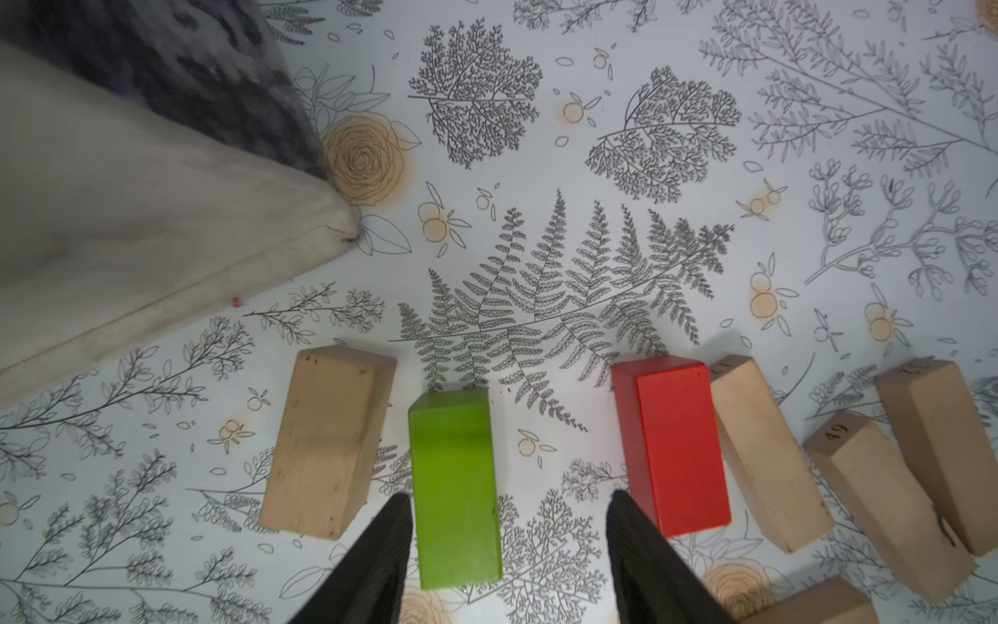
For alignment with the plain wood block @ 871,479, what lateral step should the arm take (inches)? 6 in right
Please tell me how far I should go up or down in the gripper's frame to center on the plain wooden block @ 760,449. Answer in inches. 1 in down
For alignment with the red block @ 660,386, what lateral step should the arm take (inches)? 2 in right
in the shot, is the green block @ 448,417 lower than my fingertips No
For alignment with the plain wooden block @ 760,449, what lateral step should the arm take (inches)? 4 in right
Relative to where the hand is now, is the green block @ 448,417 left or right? Left
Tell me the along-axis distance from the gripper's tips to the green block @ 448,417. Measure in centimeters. 4 cm
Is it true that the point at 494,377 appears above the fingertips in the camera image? Yes
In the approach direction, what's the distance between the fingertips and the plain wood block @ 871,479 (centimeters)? 4 cm
